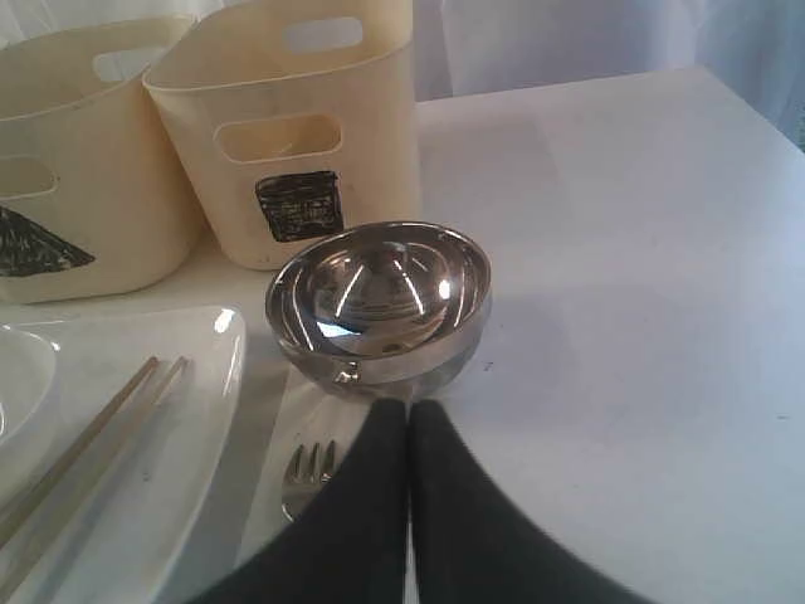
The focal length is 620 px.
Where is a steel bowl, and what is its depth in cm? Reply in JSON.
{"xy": [379, 302], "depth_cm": 36.9}
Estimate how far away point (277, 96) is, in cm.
36.9
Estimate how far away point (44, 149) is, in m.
0.38
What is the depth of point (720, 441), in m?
0.31
